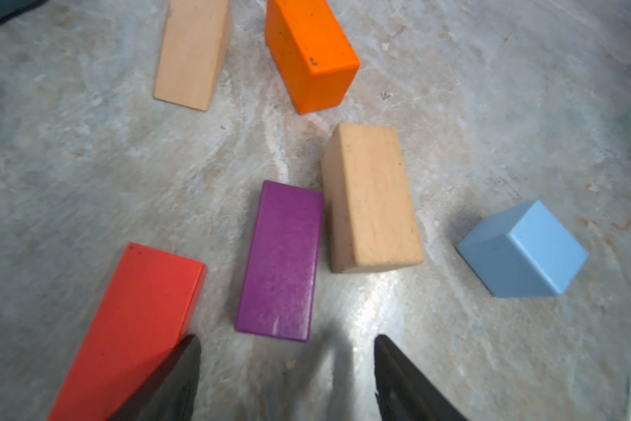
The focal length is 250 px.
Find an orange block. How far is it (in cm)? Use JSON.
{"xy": [309, 47], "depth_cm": 12.1}
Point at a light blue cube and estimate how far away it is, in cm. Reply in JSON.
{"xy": [525, 250], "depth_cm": 10.6}
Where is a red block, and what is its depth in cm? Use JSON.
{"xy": [131, 323], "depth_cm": 8.4}
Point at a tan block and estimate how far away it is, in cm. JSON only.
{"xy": [372, 200], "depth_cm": 10.0}
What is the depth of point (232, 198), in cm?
12.1
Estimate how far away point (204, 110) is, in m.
0.132
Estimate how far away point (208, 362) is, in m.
0.097
